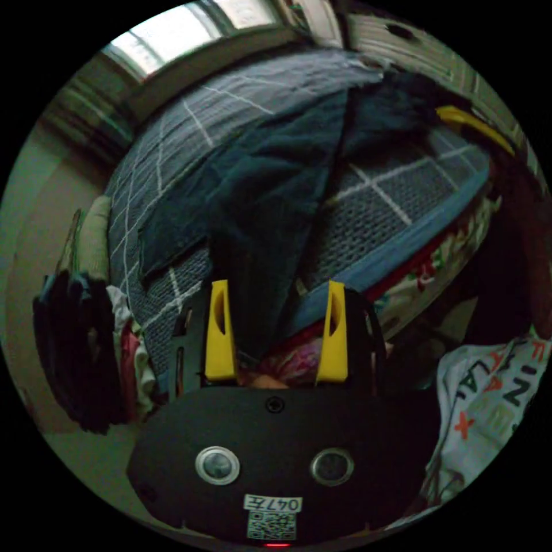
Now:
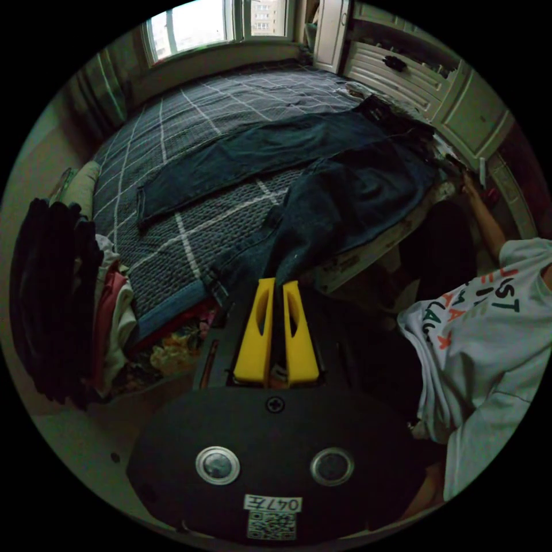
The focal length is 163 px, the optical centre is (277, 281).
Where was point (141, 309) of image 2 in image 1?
[157, 369]
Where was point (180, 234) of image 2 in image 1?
[175, 297]
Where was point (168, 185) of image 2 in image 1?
[161, 229]
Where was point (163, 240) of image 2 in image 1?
[162, 302]
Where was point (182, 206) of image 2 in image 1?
[174, 260]
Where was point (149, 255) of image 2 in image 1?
[154, 316]
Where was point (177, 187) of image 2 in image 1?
[169, 232]
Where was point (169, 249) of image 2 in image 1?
[168, 316]
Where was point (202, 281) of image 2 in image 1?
hidden
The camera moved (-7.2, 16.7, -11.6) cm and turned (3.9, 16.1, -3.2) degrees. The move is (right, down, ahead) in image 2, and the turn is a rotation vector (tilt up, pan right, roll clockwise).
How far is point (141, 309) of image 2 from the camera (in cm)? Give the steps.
Match in image 1: (157, 369)
Lens distortion: too large to triangulate
Depth ≈ 32.5 cm
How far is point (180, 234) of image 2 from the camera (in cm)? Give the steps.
Match in image 1: (175, 297)
Lens distortion: too large to triangulate
Depth ≈ 37.4 cm
